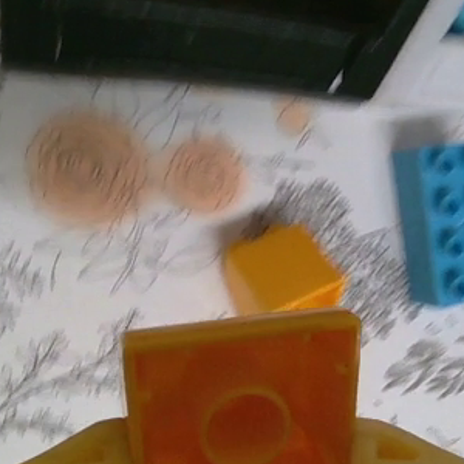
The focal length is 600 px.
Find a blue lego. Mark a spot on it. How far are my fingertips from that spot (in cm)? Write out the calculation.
Where the fingertips would meet: pixel (241, 455), depth ≈ 9.4 cm
Blue lego: pixel (449, 240), depth ≈ 23.0 cm
Forward = object depth − fingertip depth = 23.0 − 9.4 = 13.6 cm
Right of the fingertips ≈ 8.2 cm
Down from the fingertips ≈ -3.2 cm
Distance = √(forward² + right² + down²) = √(13.6² + 8.2² + (-3.2)²) = 16.2 cm
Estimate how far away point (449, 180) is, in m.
0.235
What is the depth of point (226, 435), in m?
0.083
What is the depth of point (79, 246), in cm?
20.3
